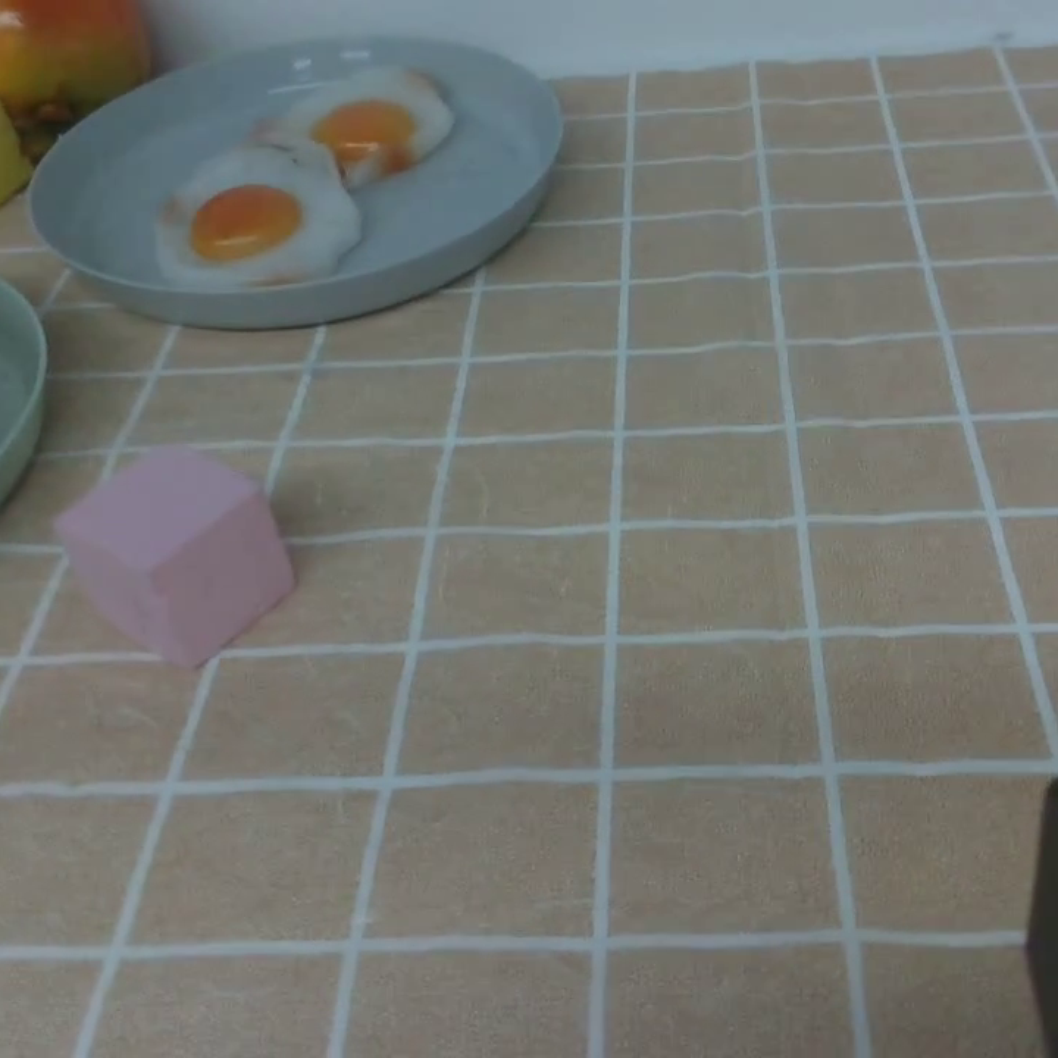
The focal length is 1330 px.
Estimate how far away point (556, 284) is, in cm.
43.3
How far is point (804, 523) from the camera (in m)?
0.338
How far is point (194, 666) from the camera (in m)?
0.319
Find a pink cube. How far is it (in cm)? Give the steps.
Location: (174, 553)
Edge pixels: (117, 472), (244, 630)
Span in pixels = sqrt((244 - 117)^2 + (630 - 472)^2) = 203 px
Real span ≈ 4.8 cm
Distance = focal length * real span / span in pixels = 1330 * 4.8 / 203 = 31.4 cm
